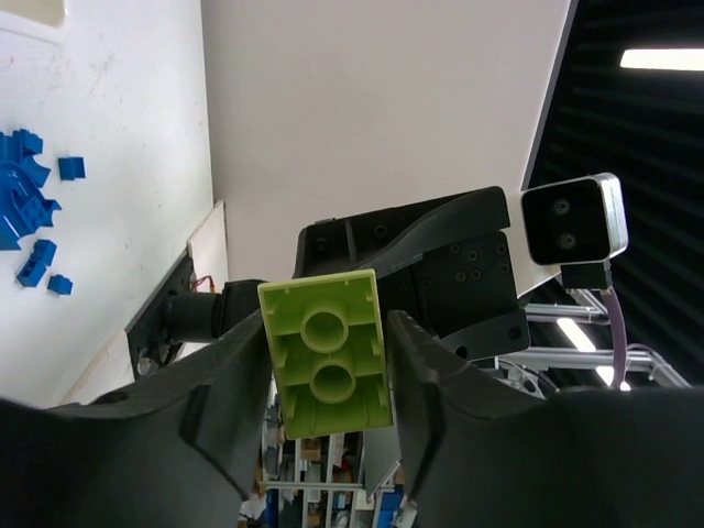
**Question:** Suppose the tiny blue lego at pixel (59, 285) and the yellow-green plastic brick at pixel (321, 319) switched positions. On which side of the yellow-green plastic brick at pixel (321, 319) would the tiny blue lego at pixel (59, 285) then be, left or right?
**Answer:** right

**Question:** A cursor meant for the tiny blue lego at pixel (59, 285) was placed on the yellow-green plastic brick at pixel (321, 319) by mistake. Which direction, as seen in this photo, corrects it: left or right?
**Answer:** left

